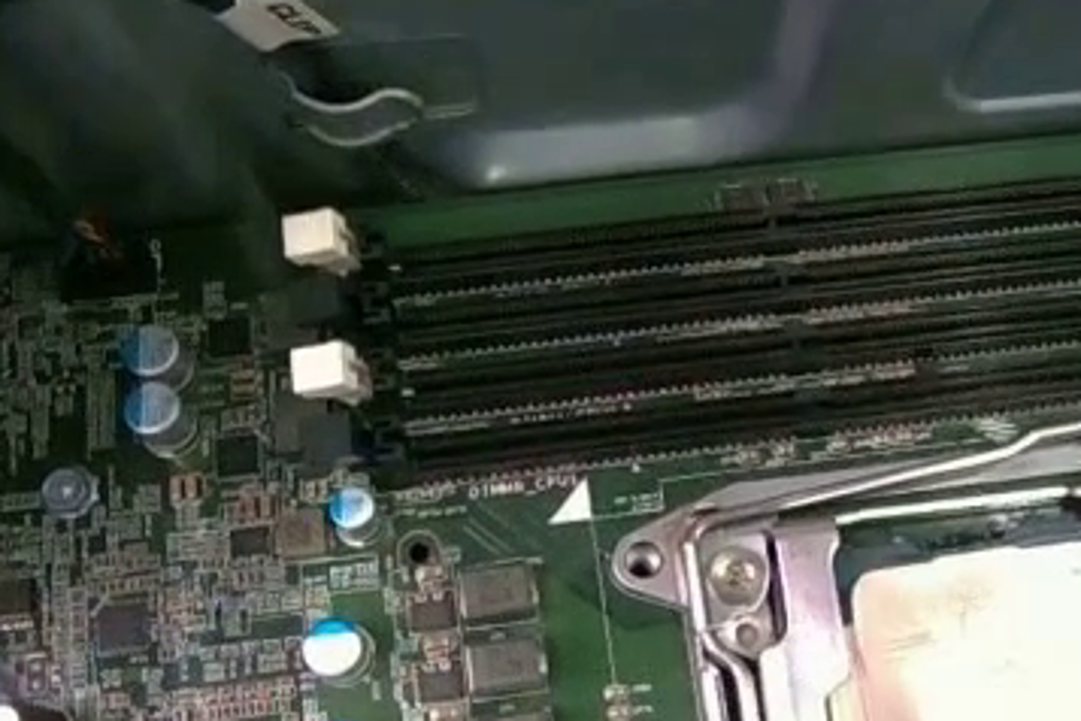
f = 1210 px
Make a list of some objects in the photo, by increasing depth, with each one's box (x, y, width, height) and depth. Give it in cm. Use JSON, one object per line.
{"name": "silver cylindrical capacitor", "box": [300, 618, 75, 67], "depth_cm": 16.3}
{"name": "silver cylindrical capacitor", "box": [327, 482, 58, 66], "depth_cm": 16.8}
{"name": "silver cylindrical capacitor", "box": [121, 382, 79, 75], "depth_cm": 17.0}
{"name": "silver cylindrical capacitor", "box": [118, 324, 76, 64], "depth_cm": 17.2}

